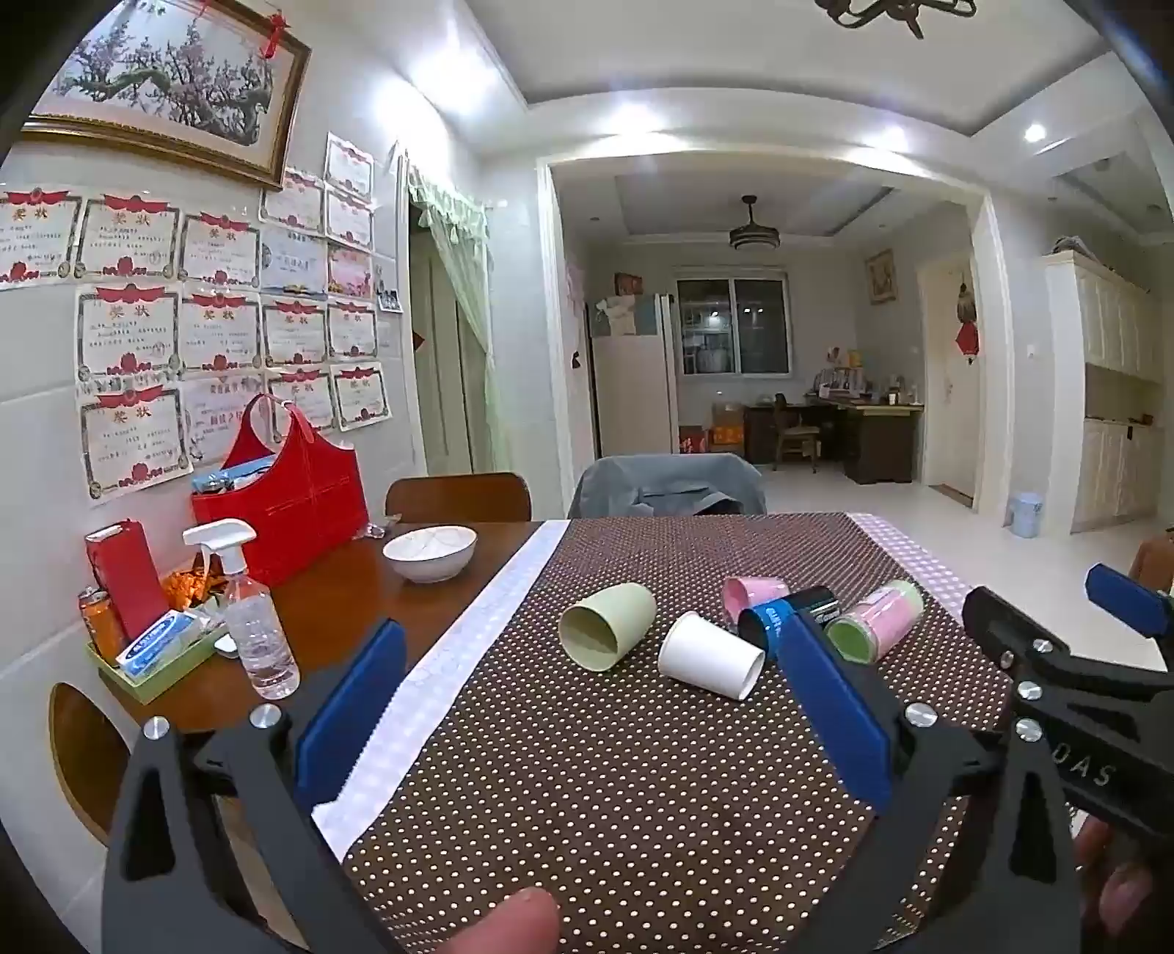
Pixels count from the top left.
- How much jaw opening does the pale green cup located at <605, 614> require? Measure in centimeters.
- Approx. 7.1 centimeters.
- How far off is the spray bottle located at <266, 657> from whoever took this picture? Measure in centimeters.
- Approx. 39.3 centimeters.
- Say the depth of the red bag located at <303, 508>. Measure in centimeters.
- Approx. 79.3 centimeters.
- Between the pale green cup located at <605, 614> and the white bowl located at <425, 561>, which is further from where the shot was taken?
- The white bowl.
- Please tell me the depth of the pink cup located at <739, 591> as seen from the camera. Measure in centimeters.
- Approx. 50.4 centimeters.
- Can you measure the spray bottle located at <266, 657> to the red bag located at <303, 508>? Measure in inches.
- Approx. 19.0 inches.
